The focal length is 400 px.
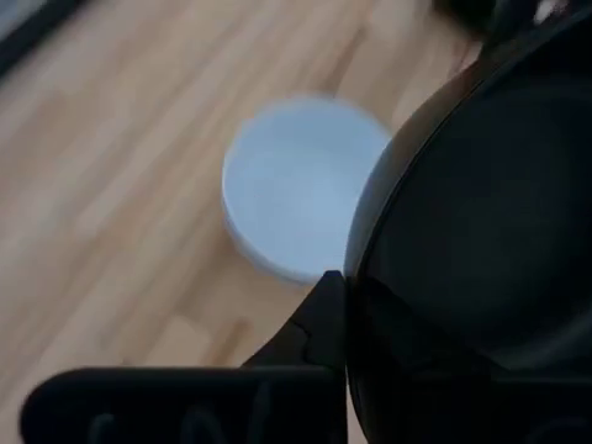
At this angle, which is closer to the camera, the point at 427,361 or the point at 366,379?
the point at 427,361

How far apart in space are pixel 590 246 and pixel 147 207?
0.34 meters

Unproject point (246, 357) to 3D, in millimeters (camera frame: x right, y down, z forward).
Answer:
(-45, 123, 364)

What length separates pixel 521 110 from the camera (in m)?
0.12

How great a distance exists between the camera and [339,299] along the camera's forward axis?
0.09 meters

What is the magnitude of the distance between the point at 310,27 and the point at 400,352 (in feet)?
1.63

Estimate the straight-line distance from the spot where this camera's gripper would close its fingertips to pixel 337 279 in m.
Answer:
0.01

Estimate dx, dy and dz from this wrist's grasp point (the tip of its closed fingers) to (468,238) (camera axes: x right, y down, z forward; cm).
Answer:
(4.5, -1.4, 2.9)

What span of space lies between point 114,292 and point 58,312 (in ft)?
0.14

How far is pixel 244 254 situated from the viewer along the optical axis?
15.36 inches

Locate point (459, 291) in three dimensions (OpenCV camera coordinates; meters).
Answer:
(0.060, 0.026, 0.144)

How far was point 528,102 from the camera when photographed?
0.12m

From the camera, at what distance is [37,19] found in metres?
0.41

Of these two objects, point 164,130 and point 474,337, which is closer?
point 474,337

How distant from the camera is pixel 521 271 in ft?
0.48

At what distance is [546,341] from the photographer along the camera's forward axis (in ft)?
0.49

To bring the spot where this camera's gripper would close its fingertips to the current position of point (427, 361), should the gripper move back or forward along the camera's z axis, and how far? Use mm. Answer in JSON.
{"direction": "back", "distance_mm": 49}

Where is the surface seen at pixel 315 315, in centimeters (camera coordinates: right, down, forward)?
(0.4, 1.8, 7.7)

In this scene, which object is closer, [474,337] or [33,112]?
[474,337]

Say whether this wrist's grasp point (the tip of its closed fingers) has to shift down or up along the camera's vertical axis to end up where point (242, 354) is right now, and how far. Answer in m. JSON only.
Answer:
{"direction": "down", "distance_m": 0.100}

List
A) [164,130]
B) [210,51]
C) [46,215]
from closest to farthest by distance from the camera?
[46,215]
[164,130]
[210,51]

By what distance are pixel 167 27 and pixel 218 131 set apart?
0.13 metres

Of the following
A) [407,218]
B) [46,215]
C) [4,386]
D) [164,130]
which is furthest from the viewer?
[164,130]

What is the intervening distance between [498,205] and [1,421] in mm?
377

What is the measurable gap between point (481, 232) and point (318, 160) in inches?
10.36

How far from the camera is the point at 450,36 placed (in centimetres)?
54.6

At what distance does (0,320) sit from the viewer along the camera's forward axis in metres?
0.33
